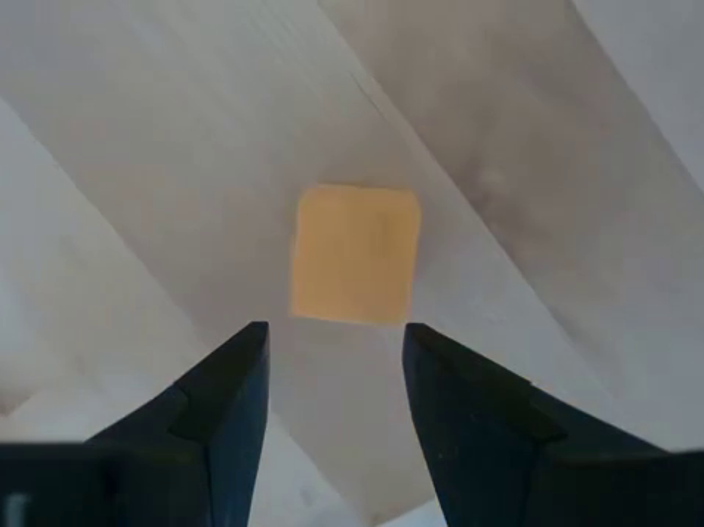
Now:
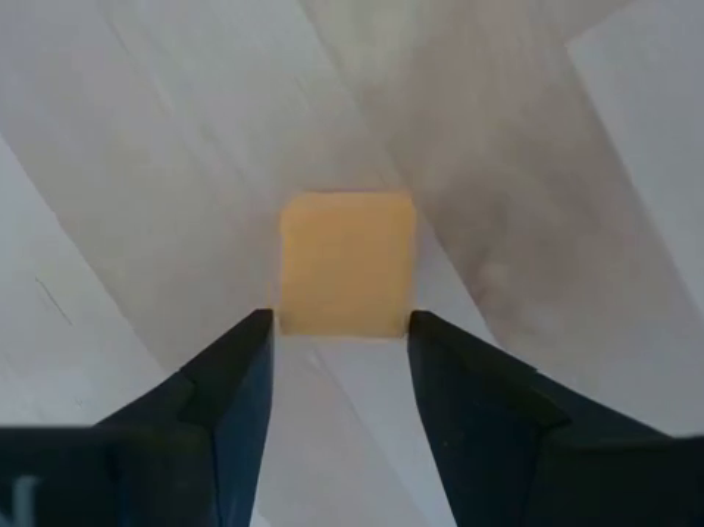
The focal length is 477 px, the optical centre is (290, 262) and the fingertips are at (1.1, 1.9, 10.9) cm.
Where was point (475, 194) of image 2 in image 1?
[465, 104]
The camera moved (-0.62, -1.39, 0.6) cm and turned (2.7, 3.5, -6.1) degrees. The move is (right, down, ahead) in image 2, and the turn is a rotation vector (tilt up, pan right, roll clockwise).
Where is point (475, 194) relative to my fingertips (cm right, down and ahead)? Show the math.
Same point in image 1: (465, 104)
Lens distortion: small
Without the rotation = (465, 104) rotated by (-2.7, -3.5, 6.1) degrees = (445, 149)
Shift in y = 149 - 194 = -45 px
Pixels from centre = 149 - 262 = -113 px
Depth = (focal length * move down - pixels from centre * move ahead) / shift = (477 * (-1.39) - (-113) * 0.6) / (-45) = (-663.03 - (-67.8)) / (-45) = -595.23 / (-45) = 13.2 cm
Right of the camera = (x - centre x) * depth / focal length = (475 - 290) * 13.2 / 477 = 5.1 cm
Down from the camera = (y - centre y) * depth / focal length = (194 - 262) * 13.2 / 477 = -1.9 cm
From the fingertips = (right, down, depth) - fingertips = (5.1, -1.9, 13.2) - (1.1, 1.9, 10.9) = (4.0, -3.8, 2.3) cm
Between the fingers? no
